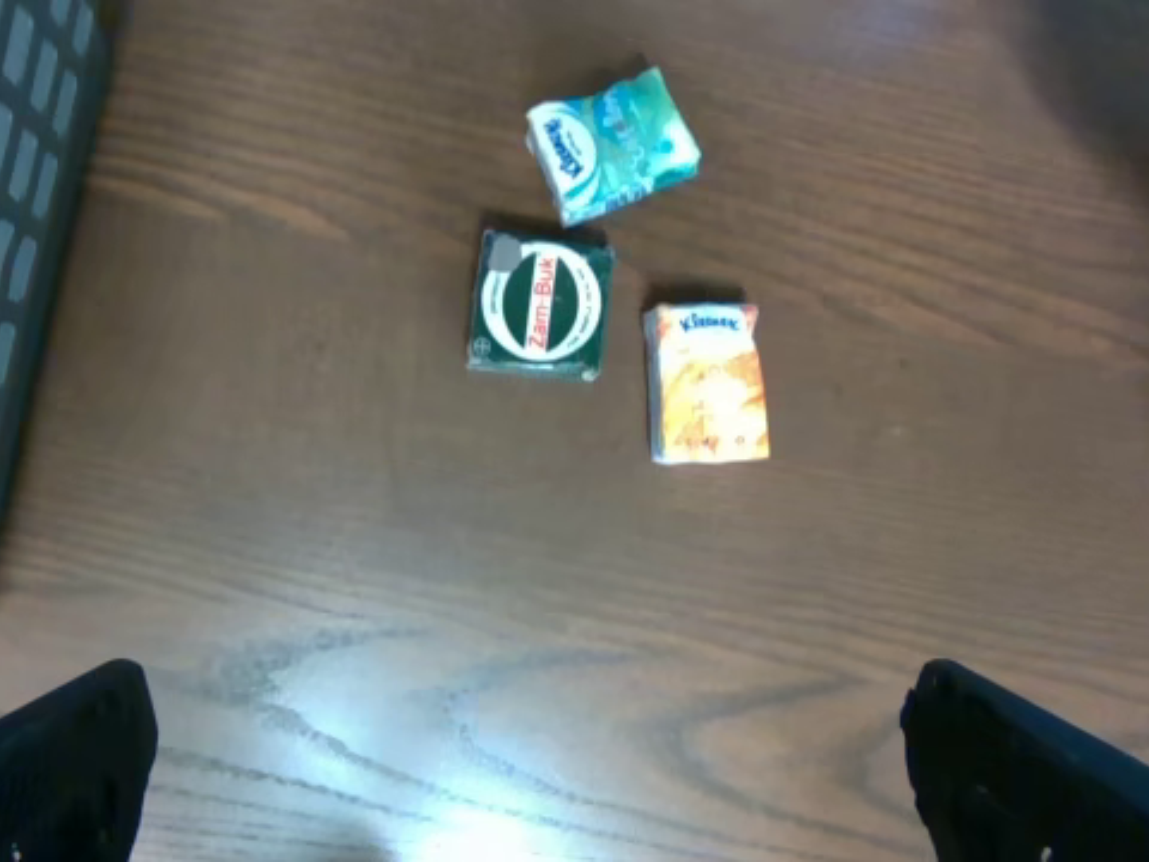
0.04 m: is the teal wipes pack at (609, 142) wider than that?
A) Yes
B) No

A

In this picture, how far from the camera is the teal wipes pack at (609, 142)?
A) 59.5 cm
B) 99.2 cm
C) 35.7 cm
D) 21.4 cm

C

